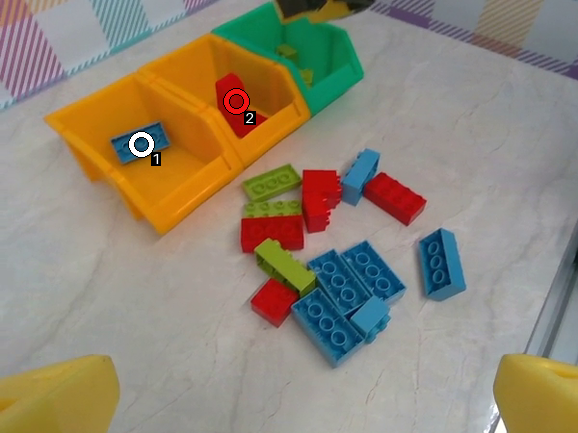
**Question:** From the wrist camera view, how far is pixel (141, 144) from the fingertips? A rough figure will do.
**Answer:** 45 centimetres.

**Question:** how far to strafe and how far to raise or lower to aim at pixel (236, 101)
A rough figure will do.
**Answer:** 8 centimetres to the left, 1 centimetre up.

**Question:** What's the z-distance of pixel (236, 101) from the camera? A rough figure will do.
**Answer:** 46 centimetres.

